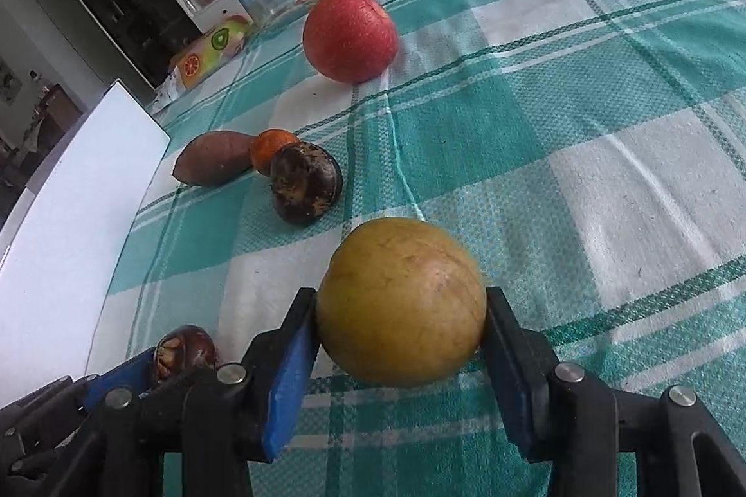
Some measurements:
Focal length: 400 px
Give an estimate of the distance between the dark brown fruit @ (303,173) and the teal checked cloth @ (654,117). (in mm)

It's about 169 millimetres.

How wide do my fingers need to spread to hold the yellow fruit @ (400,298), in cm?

I'd estimate 4.6 centimetres.

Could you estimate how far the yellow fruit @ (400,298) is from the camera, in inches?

I'd estimate 3.8 inches.

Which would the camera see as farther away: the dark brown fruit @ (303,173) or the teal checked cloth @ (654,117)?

The dark brown fruit, by depth.

